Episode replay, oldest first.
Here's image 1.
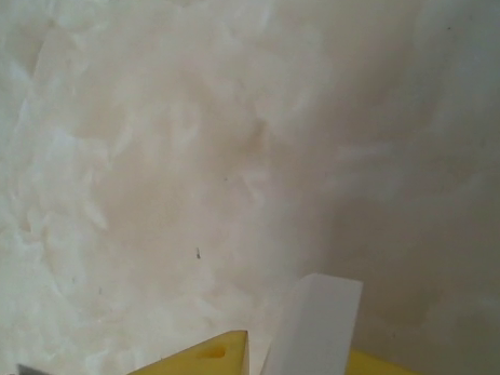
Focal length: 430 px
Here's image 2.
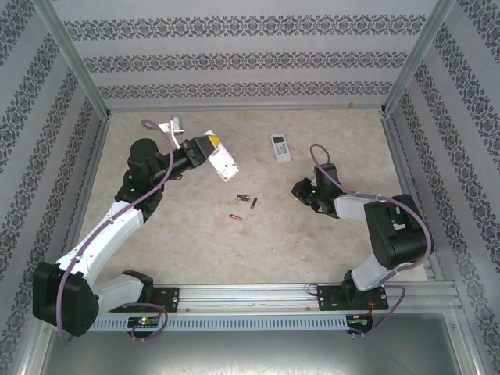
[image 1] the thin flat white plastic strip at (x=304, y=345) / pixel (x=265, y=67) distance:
77mm
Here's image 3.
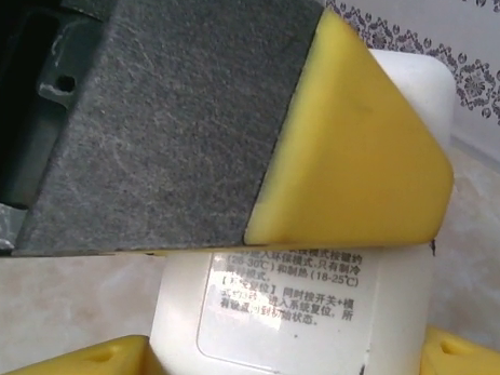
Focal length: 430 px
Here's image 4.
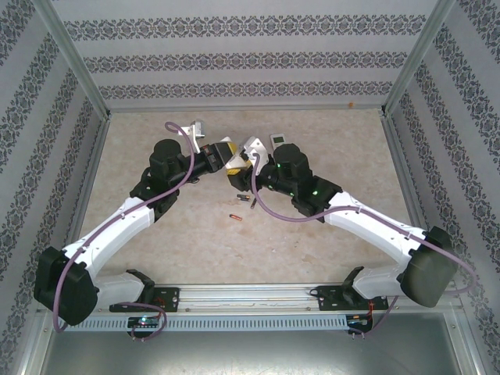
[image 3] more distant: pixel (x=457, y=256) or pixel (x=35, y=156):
Pixel (x=457, y=256)
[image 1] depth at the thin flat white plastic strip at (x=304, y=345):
59mm
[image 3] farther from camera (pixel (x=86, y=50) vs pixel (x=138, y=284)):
Pixel (x=138, y=284)
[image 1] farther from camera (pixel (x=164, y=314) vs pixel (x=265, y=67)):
Pixel (x=164, y=314)
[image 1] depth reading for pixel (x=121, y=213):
160mm
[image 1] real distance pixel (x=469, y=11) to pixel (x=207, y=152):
77mm
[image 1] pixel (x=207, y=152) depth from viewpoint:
129mm
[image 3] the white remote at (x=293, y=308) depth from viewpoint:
76mm
